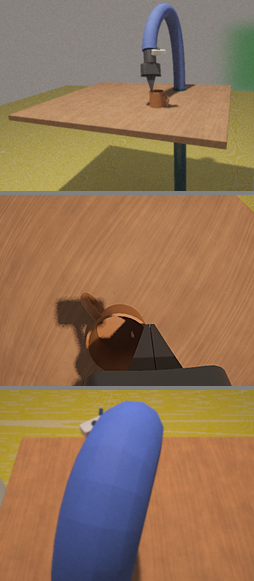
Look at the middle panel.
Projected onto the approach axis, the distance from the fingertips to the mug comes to 7 cm.
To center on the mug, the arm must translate left.
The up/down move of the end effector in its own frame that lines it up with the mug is 6 cm down.
